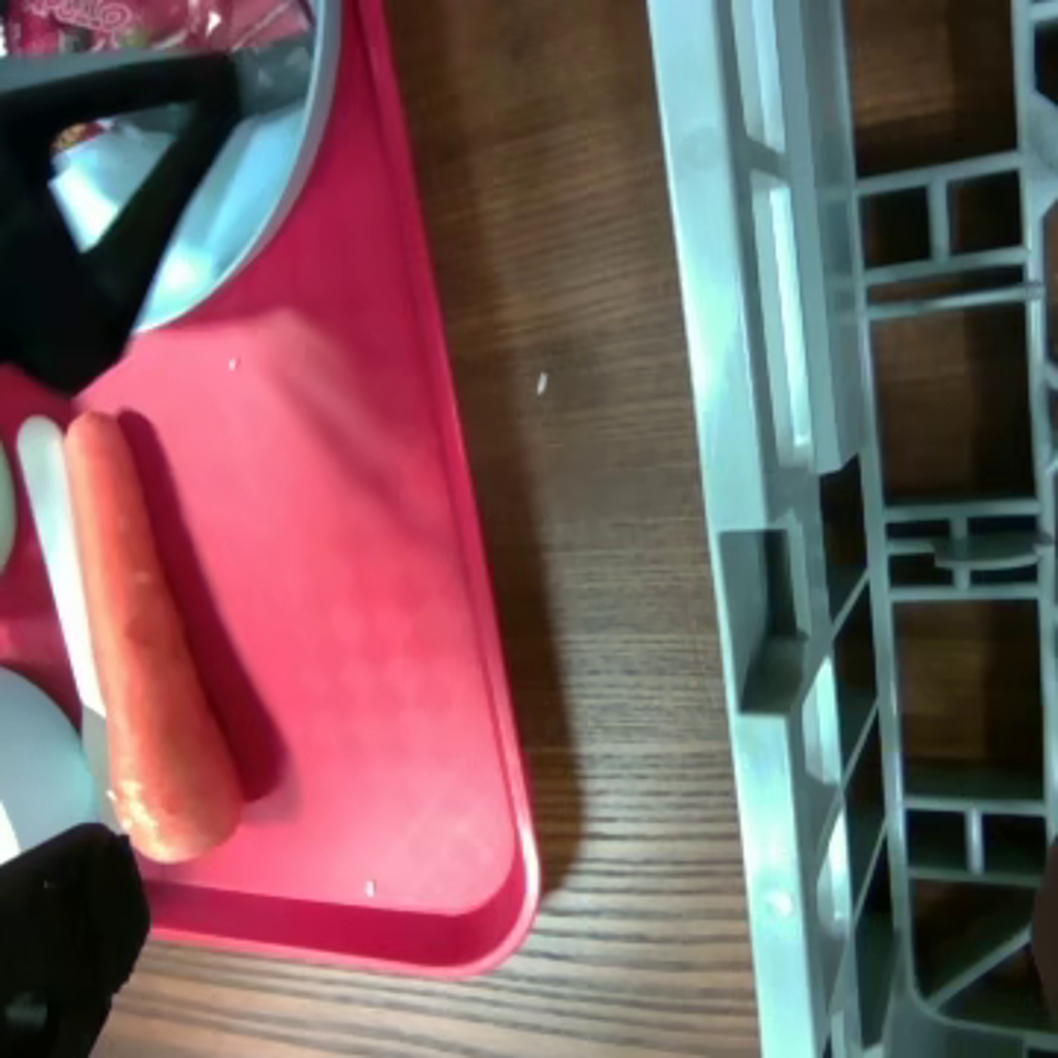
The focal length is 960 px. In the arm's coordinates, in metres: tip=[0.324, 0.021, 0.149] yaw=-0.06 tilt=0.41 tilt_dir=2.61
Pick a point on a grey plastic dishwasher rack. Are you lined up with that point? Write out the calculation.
Grey plastic dishwasher rack: pixel (812, 530)
Going straight down, the gripper lands at: (712, 670)
Error right in the image ≈ 0.011 m
Error up in the image ≈ 0.018 m
Image right, in the arm's axes = (cos(yaw), sin(yaw)) = (cos(-0.06), sin(-0.06)) = (0.998, -0.060)
Image up, in the arm's axes = (-sin(yaw), cos(yaw)) = (0.060, 0.998)
Move = error right · image right + error up · image up = 0.011 · (0.998, -0.060) + 0.018 · (0.060, 0.998) = (0.012, 0.017) m
Target = tip + move = (0.324, 0.021) + (0.012, 0.017) = (0.336, 0.038) m
Distance to move = √(0.012² + 0.017²) = 0.021 m
Lined up (within 0.02 m)? 0.021 ≥ 0.02, so no
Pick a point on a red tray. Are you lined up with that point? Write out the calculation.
Red tray: pixel (283, 398)
Going straight down, the gripper lands at: (712, 670)
Error right in the image ≈ -0.159 m
Error up in the image ≈ 0.024 m
Image right, in the arm's axes = (cos(yaw), sin(yaw)) = (cos(-0.06), sin(-0.06)) = (0.998, -0.060)
Image up, in the arm's axes = (-sin(yaw), cos(yaw)) = (0.060, 0.998)
Move = error right · image right + error up · image up = -0.159 · (0.998, -0.060) + 0.024 · (0.060, 0.998) = (-0.157, 0.033) m
Target = tip + move = (0.324, 0.021) + (-0.157, 0.033) = (0.167, 0.054) m
Distance to move = √((-0.157)² + 0.033²) = 0.160 m
Lined up (within 0.02 m)? 0.160 ≥ 0.02, so no
